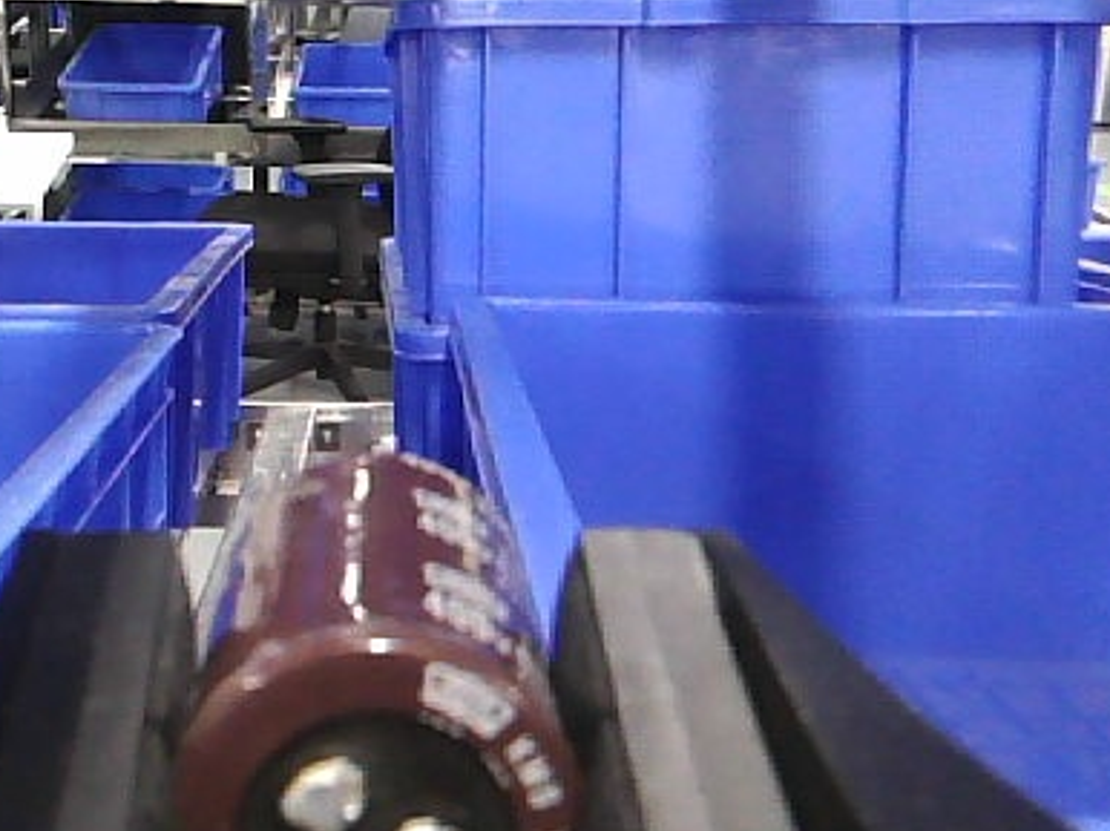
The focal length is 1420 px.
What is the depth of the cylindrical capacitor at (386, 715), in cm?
10.1
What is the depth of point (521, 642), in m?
0.109
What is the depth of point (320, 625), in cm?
10.3
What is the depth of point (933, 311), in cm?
65.4
